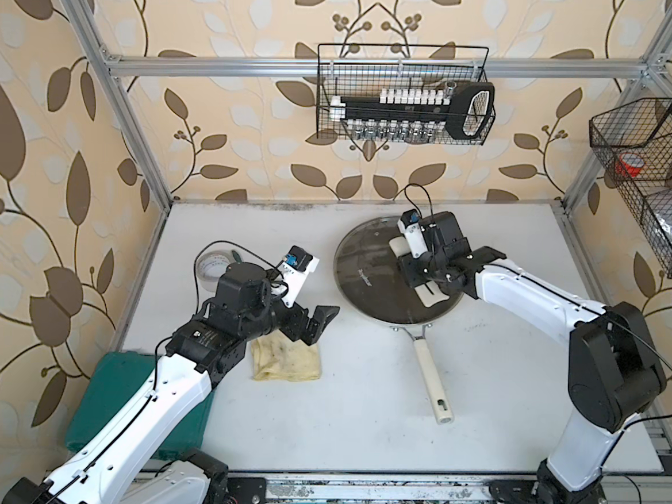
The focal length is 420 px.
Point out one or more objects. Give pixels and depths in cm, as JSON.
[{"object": "black white tool in basket", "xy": [398, 112], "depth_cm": 84.7}]
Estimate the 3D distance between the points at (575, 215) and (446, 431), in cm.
79.5
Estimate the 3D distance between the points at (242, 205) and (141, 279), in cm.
33.5
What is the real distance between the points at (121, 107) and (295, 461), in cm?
87.7
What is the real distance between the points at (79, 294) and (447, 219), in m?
0.763
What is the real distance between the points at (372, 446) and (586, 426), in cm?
41.1
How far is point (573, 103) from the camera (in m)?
1.018
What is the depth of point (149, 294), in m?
1.066
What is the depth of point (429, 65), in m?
0.916
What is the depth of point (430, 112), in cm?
86.0
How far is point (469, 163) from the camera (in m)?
1.160
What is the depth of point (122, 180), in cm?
105.4
